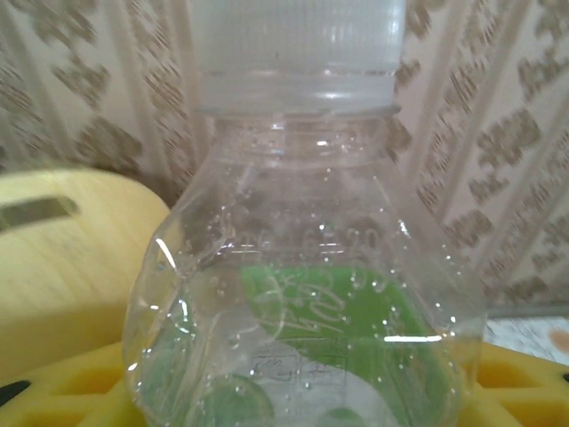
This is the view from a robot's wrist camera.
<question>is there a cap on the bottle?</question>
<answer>Yes, the bottle has a whitish translucent cap on.</answer>
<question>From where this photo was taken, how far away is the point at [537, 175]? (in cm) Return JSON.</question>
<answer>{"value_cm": 40.2}</answer>
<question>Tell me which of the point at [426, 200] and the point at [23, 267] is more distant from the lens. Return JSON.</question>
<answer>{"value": "point at [426, 200]"}</answer>
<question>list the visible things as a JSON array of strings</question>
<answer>["clear plastic bottle with whitish cap", "green and white label", "yellow gripper parts", "pale wooden object with a slot", "patterned wallpaper"]</answer>
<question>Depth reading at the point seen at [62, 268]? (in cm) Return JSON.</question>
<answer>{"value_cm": 37.3}</answer>
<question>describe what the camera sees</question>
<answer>A close-up of a clear plastic container with a whitish cap and a green and white label, with yellow gripper parts at the lower edges and a pale wooden object and patterned wallpaper behind.</answer>
